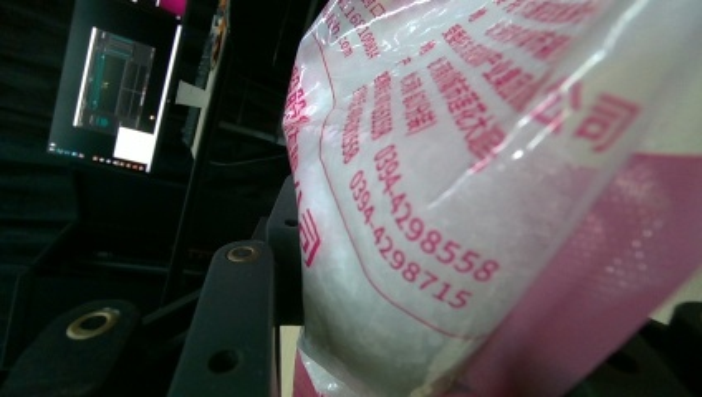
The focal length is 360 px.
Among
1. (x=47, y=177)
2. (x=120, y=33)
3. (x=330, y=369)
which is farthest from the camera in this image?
(x=47, y=177)

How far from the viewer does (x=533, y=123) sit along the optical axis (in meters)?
0.05

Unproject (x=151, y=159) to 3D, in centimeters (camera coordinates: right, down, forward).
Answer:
(-80.4, -15.6, 145.0)

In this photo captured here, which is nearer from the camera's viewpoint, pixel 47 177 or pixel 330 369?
pixel 330 369

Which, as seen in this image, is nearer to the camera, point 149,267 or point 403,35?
point 403,35

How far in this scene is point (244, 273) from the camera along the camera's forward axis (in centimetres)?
7.5

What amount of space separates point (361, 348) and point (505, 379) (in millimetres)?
27

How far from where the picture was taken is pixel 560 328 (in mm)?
56

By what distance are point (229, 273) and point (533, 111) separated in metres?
0.06

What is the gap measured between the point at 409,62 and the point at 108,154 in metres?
1.64

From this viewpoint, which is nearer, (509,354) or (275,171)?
(509,354)

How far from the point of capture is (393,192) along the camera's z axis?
2.58 inches

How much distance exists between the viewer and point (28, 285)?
3.879 feet

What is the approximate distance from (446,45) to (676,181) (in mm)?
48

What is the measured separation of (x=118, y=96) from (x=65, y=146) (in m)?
0.27

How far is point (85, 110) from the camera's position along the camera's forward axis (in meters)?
1.34

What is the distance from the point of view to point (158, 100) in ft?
4.62

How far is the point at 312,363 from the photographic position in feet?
0.28

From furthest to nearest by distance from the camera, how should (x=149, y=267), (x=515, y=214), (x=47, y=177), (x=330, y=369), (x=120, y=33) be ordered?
(x=149, y=267) > (x=47, y=177) > (x=120, y=33) > (x=330, y=369) > (x=515, y=214)

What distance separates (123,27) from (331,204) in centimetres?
163.9

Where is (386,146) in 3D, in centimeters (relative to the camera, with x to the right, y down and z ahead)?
(0.7, -1.0, 7.0)

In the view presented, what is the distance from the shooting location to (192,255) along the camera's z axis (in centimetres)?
187.4

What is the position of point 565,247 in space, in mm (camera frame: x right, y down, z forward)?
(32, 7, 53)
